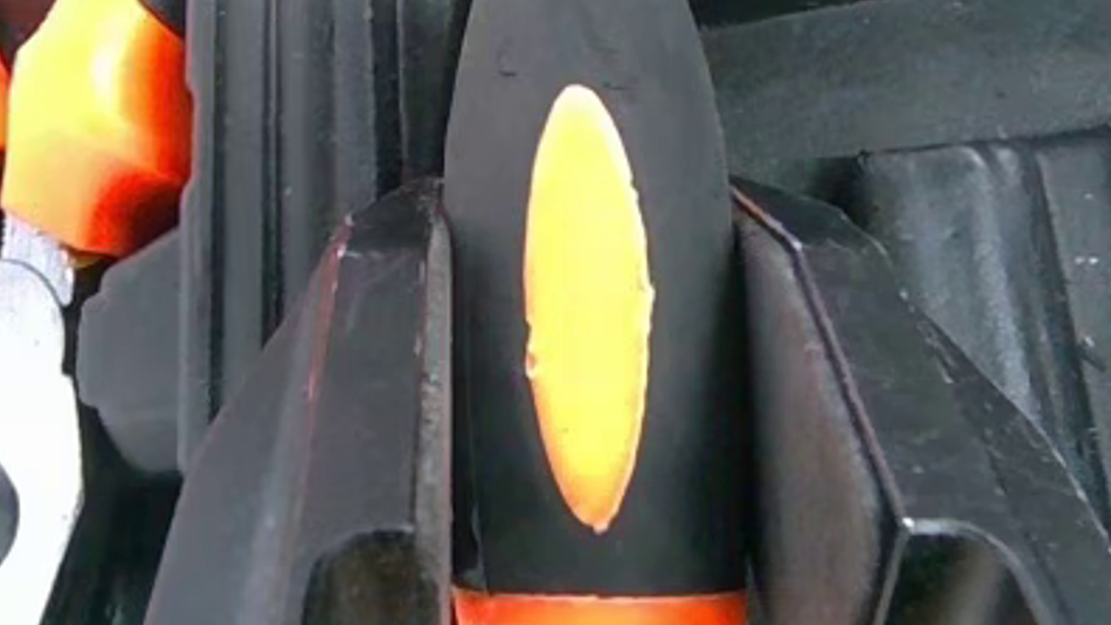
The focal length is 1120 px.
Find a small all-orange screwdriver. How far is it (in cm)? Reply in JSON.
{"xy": [597, 601], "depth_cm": 7.5}
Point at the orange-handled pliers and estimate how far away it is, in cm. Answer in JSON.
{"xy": [85, 122], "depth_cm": 11.5}
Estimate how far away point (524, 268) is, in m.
0.079
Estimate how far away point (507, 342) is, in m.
0.079
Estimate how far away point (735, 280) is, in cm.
8.1
